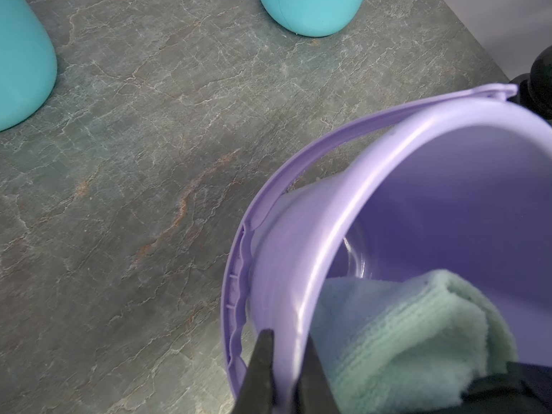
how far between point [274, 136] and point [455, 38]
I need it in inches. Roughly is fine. 16 in.
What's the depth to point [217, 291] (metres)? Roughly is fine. 0.27 m.
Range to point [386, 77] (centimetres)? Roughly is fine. 39 cm.
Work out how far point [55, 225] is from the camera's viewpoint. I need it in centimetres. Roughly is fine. 26 cm.
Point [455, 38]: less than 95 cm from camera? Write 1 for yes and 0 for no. 1
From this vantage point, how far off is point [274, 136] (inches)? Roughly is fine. 13 in.
